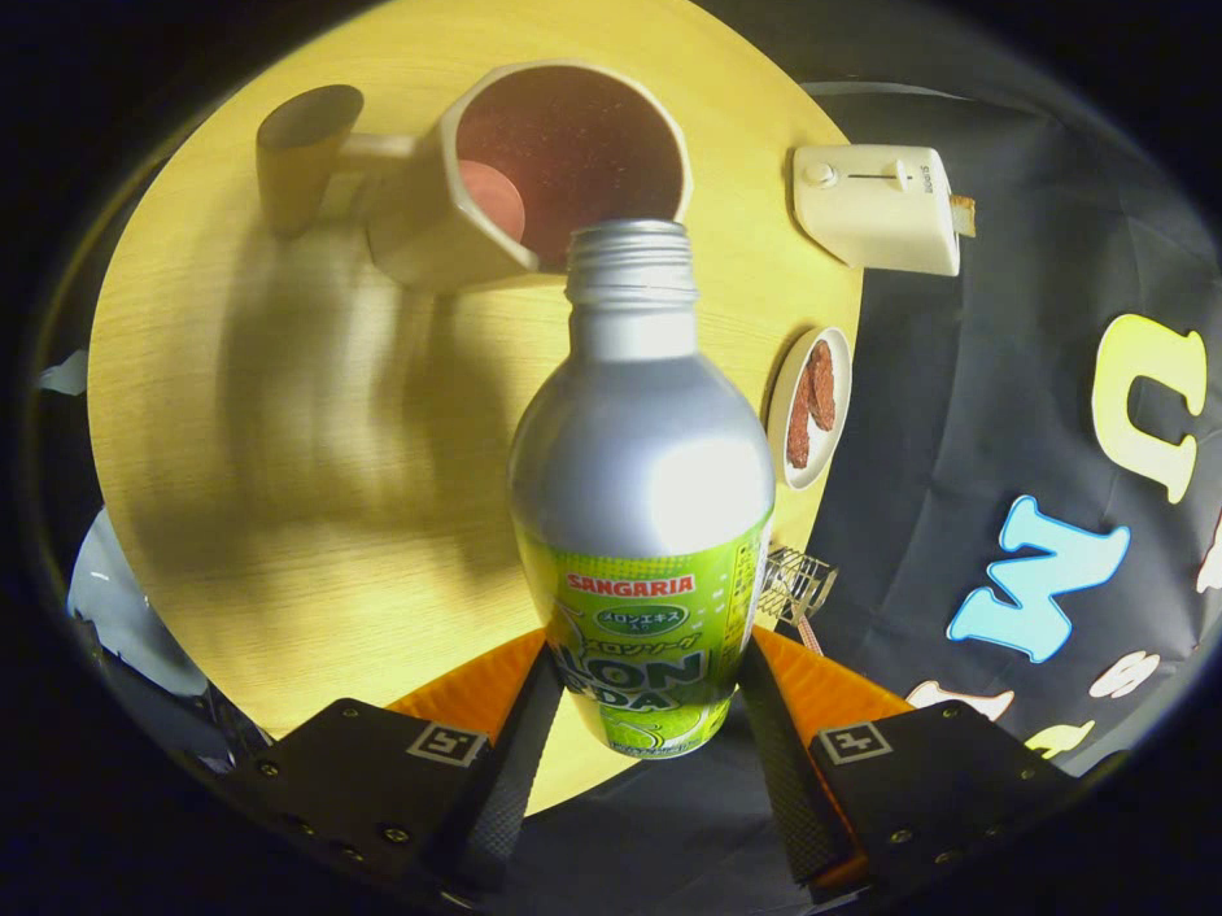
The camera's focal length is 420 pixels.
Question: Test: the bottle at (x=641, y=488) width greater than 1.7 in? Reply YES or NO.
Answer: YES

